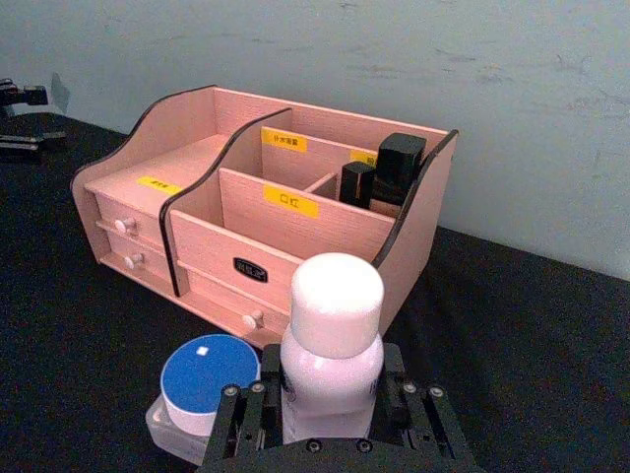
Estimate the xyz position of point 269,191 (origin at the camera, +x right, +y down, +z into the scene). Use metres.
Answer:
(-0.034, -0.036, 0.307)

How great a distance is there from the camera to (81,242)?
412 mm

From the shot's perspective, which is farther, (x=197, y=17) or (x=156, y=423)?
(x=197, y=17)

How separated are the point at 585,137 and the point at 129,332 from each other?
1.444 feet

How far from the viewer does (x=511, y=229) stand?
0.434 metres

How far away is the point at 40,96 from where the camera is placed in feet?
1.283

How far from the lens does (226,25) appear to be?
49.7 cm

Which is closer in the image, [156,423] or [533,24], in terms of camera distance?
[156,423]

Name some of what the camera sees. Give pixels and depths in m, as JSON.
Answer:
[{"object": "bottle", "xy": [334, 336], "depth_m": 0.136}]

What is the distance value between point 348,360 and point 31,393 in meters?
0.249

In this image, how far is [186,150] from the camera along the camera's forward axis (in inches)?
16.41

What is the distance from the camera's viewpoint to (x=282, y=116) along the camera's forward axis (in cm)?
38.2

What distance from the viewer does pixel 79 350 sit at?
0.964 feet

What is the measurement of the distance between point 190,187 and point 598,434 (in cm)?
33.5

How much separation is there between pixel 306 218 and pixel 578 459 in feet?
0.768

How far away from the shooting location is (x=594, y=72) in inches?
13.19

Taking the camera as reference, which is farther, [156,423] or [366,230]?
[366,230]

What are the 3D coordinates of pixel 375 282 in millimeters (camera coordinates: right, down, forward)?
(22, 16, 137)
